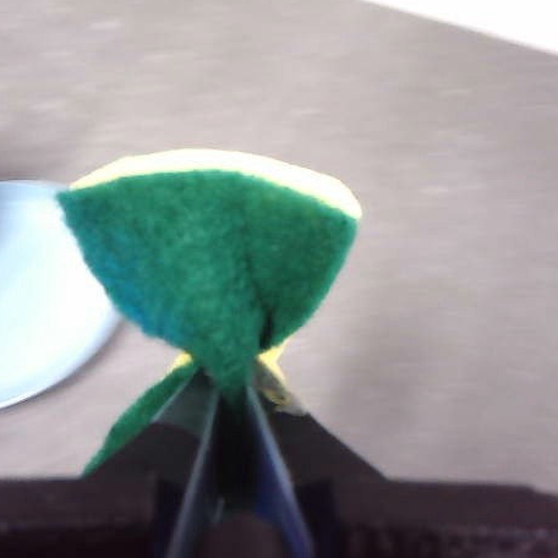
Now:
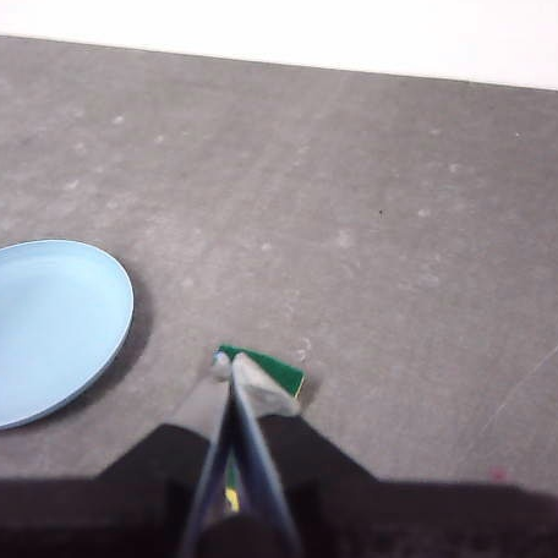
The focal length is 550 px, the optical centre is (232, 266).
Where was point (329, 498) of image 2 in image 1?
on the gripper
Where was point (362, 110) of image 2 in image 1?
[380, 54]
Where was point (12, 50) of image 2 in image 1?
out of view
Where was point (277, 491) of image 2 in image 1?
on the gripper
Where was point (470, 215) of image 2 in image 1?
[483, 200]
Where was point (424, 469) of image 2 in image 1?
[416, 479]
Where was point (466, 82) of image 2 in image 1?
[492, 35]
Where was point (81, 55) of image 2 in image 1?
out of view
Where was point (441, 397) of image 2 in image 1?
[438, 403]
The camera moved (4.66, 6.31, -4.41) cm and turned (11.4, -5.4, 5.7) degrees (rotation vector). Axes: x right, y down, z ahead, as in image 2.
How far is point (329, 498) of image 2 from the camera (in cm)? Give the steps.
In image 1: it moves with the camera, so can't triangulate
Depth by eye: about 5.6 cm
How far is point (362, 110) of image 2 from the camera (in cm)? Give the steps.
In image 1: (380, 54)
Lens distortion: small
Corrected for the turn = (380, 54) rotated by (-11.4, 5.4, -5.7) degrees = (411, 153)
Parallax in x = 411 - 362 = 49 px
Pixels from centre = 411 - 232 = 179 px
Depth = (focal length * move right - pixels from centre * move ahead) / parallax = (550 * 4.66 - 179 * (-4.41)) / 49 = (2563 - (-789.39)) / 49 = 3352.39 / 49 = 68.4 cm
